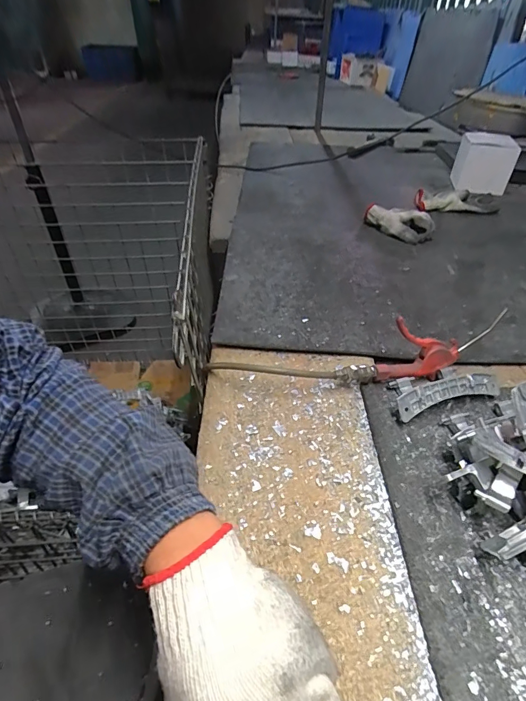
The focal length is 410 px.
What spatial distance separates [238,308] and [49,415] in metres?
0.375

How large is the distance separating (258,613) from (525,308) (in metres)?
0.675

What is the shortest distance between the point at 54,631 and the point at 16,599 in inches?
2.26

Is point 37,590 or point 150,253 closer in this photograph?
point 37,590

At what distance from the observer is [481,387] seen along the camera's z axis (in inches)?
20.08

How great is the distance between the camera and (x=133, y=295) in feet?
4.379

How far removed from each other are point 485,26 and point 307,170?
3.505 feet

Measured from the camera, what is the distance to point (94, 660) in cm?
37.0

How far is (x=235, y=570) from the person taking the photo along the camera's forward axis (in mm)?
254

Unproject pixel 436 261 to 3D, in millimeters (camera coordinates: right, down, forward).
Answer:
(343, -174, 801)

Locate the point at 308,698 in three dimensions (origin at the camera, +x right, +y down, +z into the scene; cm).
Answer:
(2.6, 19.7, 21.8)

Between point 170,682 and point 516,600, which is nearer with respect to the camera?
point 170,682

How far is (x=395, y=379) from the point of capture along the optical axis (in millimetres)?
522

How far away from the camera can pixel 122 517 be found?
10.36 inches

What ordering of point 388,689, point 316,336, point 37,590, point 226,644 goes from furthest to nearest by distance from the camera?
1. point 316,336
2. point 37,590
3. point 388,689
4. point 226,644

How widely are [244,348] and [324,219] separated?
1.637ft

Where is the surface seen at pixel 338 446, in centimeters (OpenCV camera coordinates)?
(8.7, 10.9, 45.4)

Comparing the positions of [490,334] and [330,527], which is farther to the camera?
[490,334]

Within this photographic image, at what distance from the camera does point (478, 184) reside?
1.057 meters

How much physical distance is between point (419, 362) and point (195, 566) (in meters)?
0.406

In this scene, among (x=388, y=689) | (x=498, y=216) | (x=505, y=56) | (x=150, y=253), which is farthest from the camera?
(x=505, y=56)

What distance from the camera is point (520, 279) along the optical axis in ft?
2.481

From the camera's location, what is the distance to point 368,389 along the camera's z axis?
0.515m
